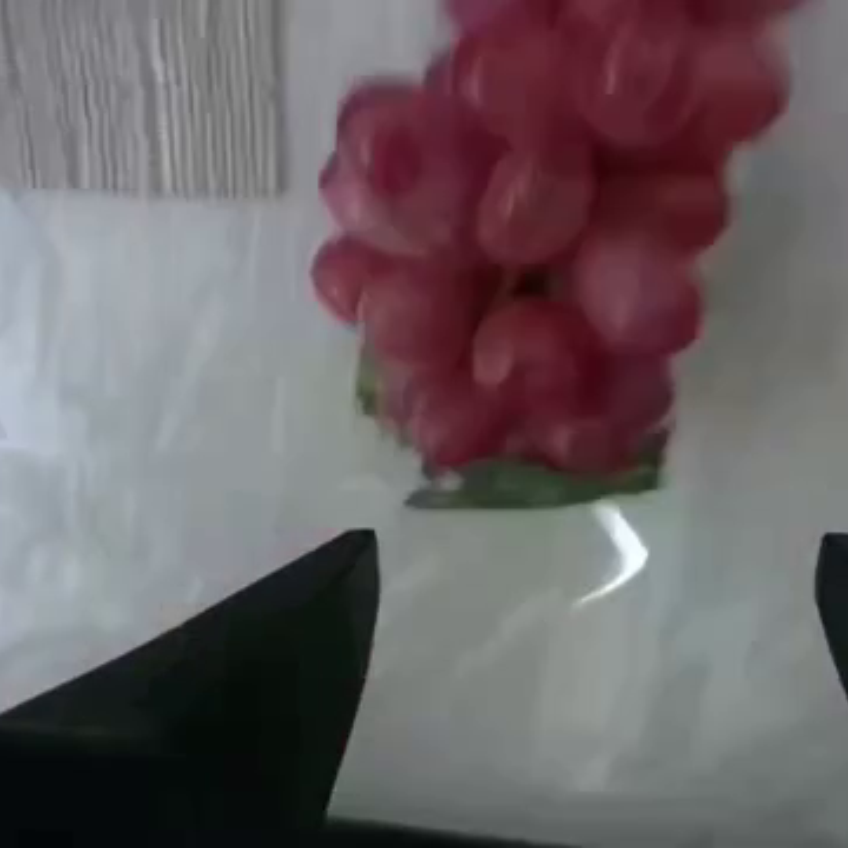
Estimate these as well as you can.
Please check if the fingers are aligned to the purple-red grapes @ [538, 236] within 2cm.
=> No.
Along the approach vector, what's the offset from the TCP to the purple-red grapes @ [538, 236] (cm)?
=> 0.8
